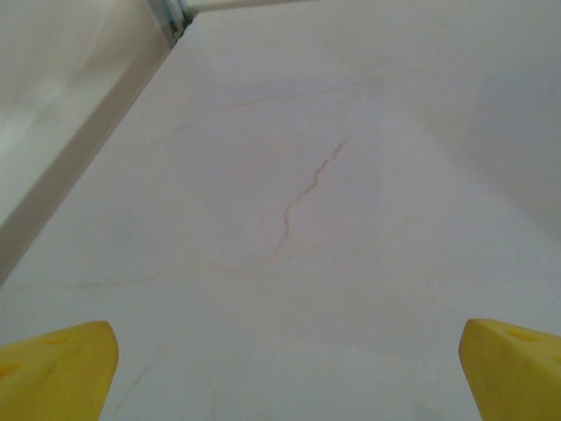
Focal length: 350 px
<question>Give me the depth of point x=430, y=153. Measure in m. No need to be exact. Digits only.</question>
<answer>0.22</answer>
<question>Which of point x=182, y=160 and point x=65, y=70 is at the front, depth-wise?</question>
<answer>point x=182, y=160</answer>
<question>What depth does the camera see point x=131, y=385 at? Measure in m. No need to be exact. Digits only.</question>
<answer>0.17</answer>
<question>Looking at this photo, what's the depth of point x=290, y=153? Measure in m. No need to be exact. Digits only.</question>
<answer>0.25</answer>
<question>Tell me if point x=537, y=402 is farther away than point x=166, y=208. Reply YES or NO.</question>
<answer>NO.</answer>
